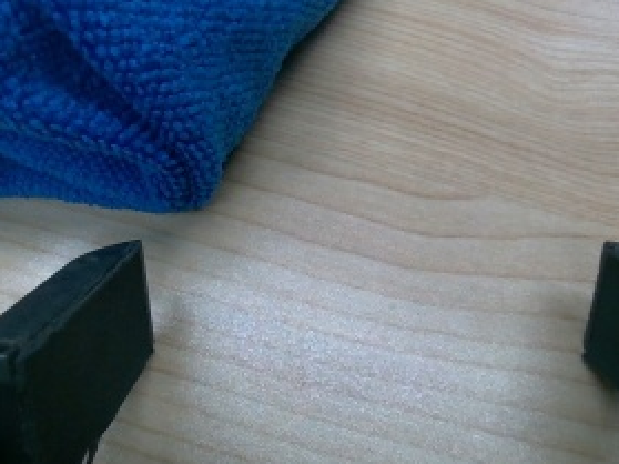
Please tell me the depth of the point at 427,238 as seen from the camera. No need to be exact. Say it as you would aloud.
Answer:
eleven centimetres
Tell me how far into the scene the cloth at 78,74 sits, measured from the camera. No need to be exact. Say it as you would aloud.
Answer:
eight centimetres
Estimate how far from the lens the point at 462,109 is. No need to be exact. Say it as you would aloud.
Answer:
thirteen centimetres
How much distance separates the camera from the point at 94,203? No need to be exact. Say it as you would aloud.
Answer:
eleven centimetres
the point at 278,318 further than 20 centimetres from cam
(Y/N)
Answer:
N
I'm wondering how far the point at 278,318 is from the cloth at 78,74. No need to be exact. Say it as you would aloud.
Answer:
six centimetres
